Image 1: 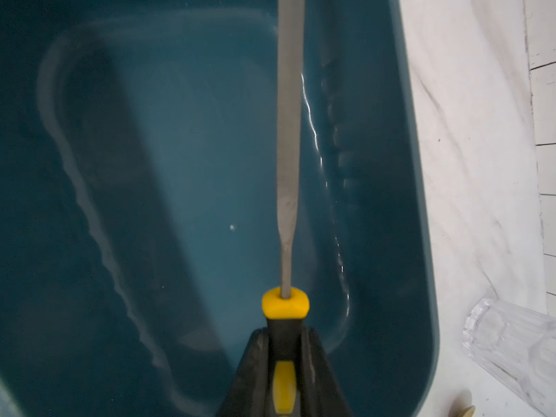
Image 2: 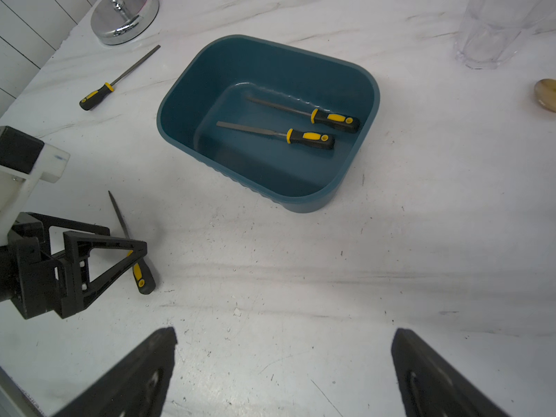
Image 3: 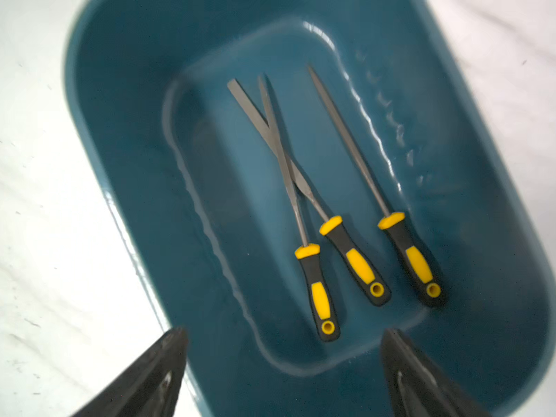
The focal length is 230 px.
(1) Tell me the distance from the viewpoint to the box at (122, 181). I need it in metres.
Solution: 0.118 meters
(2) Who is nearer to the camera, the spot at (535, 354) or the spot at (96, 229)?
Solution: the spot at (535, 354)
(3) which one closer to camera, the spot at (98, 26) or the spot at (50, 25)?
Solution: the spot at (98, 26)
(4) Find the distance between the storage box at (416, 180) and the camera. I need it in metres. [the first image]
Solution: 0.105 meters
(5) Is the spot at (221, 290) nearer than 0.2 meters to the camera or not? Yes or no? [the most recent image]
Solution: yes
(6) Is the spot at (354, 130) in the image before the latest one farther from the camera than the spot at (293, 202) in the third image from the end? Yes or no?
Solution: yes
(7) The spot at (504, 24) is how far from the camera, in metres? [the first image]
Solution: 0.211 meters
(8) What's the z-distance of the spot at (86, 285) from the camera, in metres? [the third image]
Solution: 0.175 meters
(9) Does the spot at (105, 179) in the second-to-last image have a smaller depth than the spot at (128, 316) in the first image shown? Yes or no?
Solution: no
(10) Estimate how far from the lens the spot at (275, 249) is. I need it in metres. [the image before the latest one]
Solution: 0.272 meters
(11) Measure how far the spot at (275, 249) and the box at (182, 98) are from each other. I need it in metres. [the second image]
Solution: 0.224 meters
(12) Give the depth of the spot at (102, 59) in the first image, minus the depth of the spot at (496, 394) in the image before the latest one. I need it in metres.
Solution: -0.071 meters
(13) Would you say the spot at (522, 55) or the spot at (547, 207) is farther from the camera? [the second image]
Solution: the spot at (522, 55)
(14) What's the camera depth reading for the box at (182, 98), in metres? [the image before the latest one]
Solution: 0.315 meters
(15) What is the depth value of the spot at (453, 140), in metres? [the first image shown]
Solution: 0.204 meters
